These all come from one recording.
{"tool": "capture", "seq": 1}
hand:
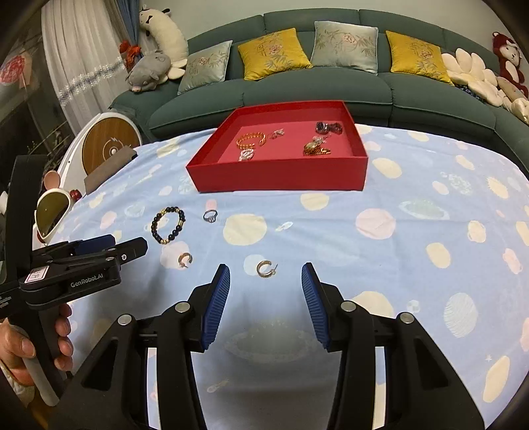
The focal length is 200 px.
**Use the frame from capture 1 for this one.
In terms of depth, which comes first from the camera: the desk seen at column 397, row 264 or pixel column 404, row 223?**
the desk seen at column 397, row 264

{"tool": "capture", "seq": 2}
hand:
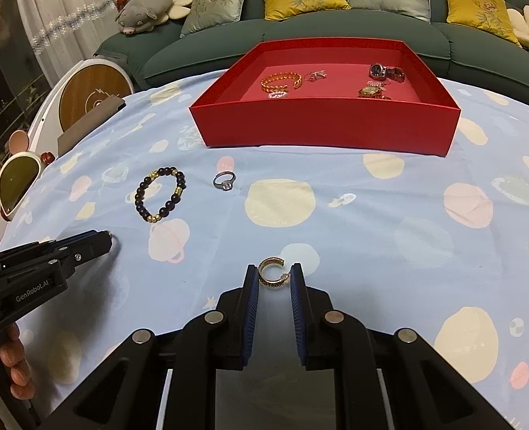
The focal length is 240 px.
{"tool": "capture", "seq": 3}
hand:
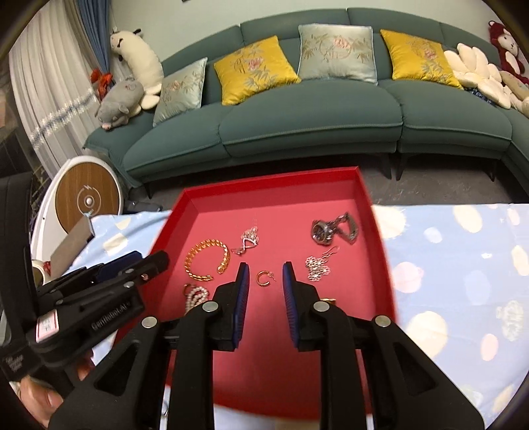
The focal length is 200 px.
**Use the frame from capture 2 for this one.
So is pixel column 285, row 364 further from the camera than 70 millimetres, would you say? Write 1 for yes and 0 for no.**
1

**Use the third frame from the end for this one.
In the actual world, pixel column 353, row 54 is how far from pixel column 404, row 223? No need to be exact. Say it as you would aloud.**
one thousand one hundred seventy-four millimetres

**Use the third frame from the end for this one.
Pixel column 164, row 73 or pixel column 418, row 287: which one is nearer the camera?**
pixel column 418, row 287

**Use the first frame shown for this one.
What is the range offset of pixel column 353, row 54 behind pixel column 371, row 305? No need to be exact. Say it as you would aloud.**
six hundred seventy millimetres

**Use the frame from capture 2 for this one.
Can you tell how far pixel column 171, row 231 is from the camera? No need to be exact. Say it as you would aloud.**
one hundred eighty-four millimetres

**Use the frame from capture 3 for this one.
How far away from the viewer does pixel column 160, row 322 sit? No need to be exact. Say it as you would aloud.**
sixty-six millimetres

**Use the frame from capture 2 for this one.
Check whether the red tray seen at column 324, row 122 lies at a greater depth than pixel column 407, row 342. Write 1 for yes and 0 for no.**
1

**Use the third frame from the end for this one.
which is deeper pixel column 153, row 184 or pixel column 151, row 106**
pixel column 151, row 106

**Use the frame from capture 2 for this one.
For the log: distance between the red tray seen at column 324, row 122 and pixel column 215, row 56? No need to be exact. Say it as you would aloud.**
nine hundred eight millimetres

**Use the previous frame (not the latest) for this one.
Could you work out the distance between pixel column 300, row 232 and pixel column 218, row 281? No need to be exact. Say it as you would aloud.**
sixty-two millimetres

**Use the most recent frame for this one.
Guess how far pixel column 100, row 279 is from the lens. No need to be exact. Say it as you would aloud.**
one hundred thirty-one millimetres

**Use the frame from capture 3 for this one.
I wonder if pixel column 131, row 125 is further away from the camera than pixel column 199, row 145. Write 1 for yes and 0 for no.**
1

